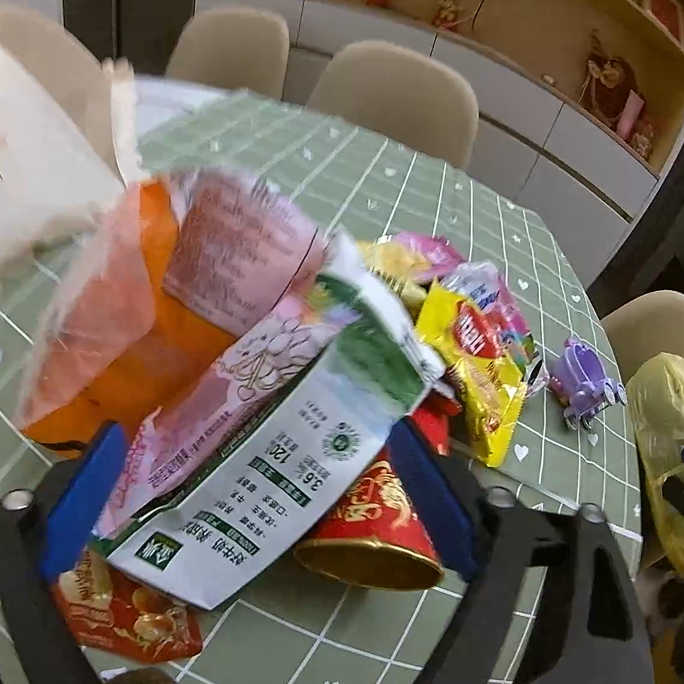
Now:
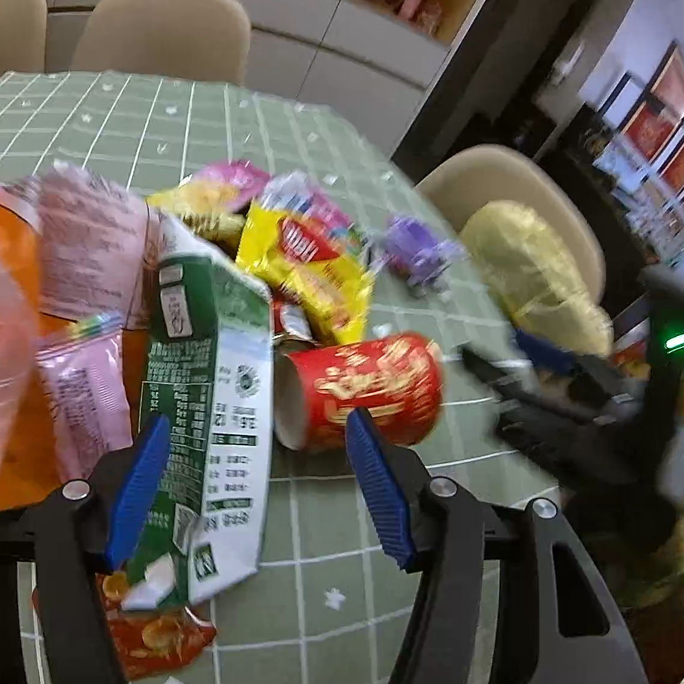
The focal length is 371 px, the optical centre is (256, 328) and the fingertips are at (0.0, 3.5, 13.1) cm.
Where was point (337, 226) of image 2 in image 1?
[514, 329]
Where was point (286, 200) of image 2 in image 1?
[472, 286]
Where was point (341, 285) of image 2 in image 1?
[499, 387]
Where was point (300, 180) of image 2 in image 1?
[490, 272]
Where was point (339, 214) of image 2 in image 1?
[519, 318]
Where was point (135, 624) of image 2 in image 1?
[137, 607]
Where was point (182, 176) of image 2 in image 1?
[383, 235]
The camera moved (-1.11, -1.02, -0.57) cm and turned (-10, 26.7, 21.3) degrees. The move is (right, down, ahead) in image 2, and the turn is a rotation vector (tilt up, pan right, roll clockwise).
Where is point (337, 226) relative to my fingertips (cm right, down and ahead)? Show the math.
Same point in image 1: (514, 329)
Lens distortion: too large to triangulate
Depth ≈ 27.7 cm
Right of the camera ≈ 6.3 cm
Down from the camera ≈ -7.9 cm
From the fingertips = (right, down, depth) − fingertips = (6.3, -7.9, 27.7) − (0.0, 3.5, 13.1) = (6.3, -11.4, 14.6) cm
Between the fingers? no
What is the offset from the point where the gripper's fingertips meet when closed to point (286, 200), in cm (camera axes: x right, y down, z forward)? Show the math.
Same point in image 1: (472, 286)
Lens distortion: too large to triangulate
Depth ≈ 26.6 cm
Right of the camera ≈ 2.2 cm
Down from the camera ≈ -9.6 cm
From the fingertips = (right, down, depth) − fingertips = (2.2, -9.6, 26.6) − (0.0, 3.5, 13.1) = (2.2, -13.1, 13.5) cm
Between the fingers? no
